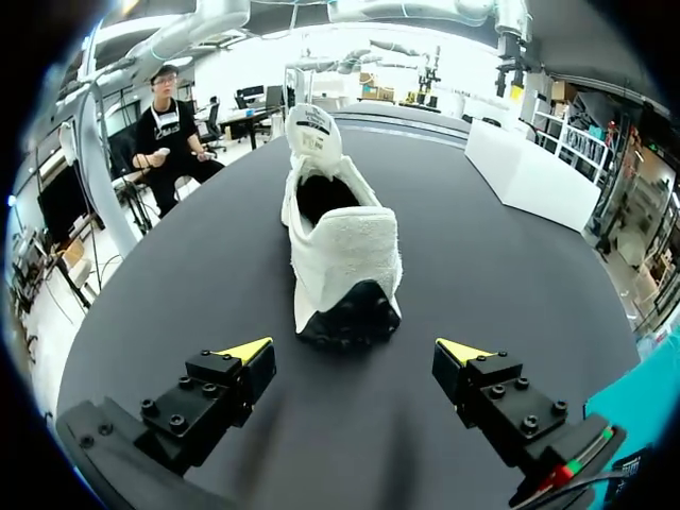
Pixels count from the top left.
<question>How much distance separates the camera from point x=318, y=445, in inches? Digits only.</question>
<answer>4.6</answer>
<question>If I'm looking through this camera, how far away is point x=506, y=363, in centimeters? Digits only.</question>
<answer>6.2</answer>
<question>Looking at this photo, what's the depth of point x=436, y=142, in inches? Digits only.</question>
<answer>29.1</answer>
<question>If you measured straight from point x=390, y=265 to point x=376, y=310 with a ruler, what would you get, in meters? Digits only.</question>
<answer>0.034</answer>
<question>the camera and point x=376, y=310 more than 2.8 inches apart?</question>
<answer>Yes.</answer>
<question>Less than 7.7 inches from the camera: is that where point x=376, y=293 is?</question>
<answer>Yes.</answer>
